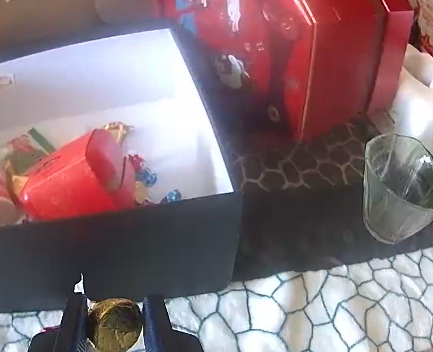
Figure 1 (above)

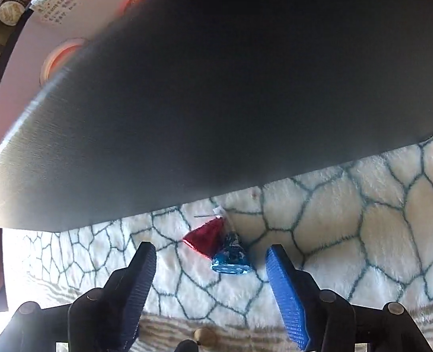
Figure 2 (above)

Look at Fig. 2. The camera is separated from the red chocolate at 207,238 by 5 inches.
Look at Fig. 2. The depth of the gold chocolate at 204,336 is 5 inches.
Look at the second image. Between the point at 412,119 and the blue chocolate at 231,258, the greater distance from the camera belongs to the blue chocolate at 231,258.
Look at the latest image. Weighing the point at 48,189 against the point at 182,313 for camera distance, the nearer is the point at 48,189.
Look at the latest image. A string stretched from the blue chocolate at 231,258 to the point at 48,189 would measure 4 inches.
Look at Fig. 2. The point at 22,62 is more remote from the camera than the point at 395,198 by 4 inches.
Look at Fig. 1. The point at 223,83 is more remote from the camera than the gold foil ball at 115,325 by 9 inches.
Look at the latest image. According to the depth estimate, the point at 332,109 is 2 inches from the camera.
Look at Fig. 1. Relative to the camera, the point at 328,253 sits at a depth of 12 inches.
